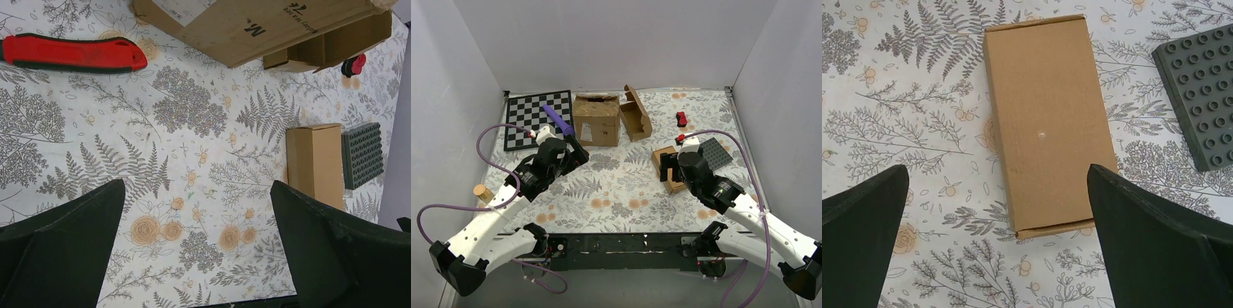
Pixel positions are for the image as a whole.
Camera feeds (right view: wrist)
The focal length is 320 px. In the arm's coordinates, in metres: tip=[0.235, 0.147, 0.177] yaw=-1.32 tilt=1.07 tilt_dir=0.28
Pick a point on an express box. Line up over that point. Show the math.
Express box: at (1048, 119)
Where the gripper would land: (1005, 182)
Error right in the picture ≈ 0.036 m
Error up in the picture ≈ 0.051 m
Picture right, in the arm's axes = (cos(yaw), sin(yaw)) = (cos(-1.32), sin(-1.32)) = (0.248, -0.969)
Picture up, in the arm's axes = (-sin(yaw), cos(yaw)) = (0.969, 0.248)
Move = error right × picture right + error up × picture up = 0.036 × (0.248, -0.969) + 0.051 × (0.969, 0.248) = (0.058, -0.022) m
New position = tip + move = (0.235, 0.147) + (0.058, -0.022) = (0.293, 0.125) m
Length of the move = √(0.058² + (-0.022)²) = 0.062 m
Lined up already (within 0.02 m)? 0.062 ≥ 0.02, so no
